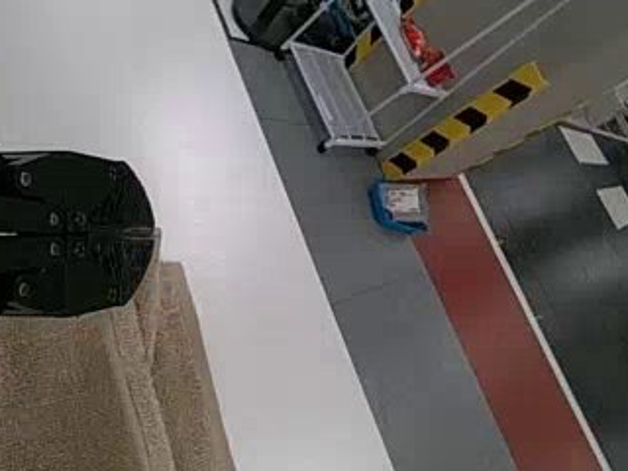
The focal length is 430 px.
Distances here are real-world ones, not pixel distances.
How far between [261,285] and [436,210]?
216.9 centimetres

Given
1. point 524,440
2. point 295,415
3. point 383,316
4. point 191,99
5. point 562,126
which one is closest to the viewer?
point 295,415

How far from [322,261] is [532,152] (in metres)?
3.571

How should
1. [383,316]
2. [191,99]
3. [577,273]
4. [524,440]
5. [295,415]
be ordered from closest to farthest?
1. [295,415]
2. [191,99]
3. [383,316]
4. [524,440]
5. [577,273]

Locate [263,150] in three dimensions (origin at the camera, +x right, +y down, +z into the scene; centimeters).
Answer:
(-5.0, -8.4, 41.8)

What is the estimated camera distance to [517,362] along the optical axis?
7.512 feet

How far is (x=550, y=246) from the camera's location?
3458mm

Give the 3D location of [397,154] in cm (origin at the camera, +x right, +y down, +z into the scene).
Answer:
(40.2, -39.6, 208.1)

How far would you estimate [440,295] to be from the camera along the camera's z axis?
2.051 m

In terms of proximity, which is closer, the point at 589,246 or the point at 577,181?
the point at 589,246

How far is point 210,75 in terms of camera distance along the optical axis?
1.356ft

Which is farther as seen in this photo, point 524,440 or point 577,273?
point 577,273

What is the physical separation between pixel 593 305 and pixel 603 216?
2168 millimetres

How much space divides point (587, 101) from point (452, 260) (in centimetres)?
101.6

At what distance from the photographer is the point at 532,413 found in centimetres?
217.5

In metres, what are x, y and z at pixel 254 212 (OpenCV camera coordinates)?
(-0.054, -0.020, 0.378)

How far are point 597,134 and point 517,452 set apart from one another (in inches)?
297.46

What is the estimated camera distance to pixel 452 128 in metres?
1.905

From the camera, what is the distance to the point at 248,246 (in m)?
0.360

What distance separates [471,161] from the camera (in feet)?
8.025

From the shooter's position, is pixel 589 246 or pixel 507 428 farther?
pixel 589 246

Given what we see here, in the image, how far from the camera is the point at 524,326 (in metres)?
2.532

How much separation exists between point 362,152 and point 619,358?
2892 mm
